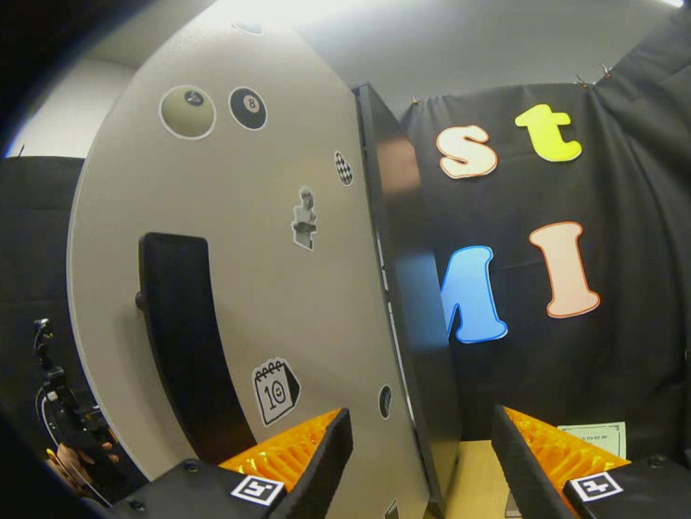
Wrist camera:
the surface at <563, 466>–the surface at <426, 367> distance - 37 cm
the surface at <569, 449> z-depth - 6 cm
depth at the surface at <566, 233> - 66 cm
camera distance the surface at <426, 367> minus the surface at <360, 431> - 16 cm
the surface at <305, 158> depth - 27 cm
